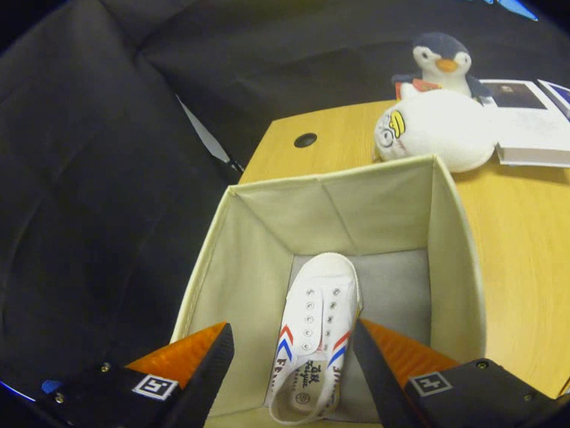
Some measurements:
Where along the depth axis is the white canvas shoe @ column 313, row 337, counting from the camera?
Looks like 23.2cm.
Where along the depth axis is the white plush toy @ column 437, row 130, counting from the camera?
Looks like 27.5cm.
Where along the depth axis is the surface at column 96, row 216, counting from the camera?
Looks like 54.7cm.
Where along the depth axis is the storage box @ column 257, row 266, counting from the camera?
Looks like 27.8cm.
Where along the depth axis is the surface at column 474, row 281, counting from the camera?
Looks like 10.0cm.
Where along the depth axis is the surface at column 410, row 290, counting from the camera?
Looks like 25.9cm.
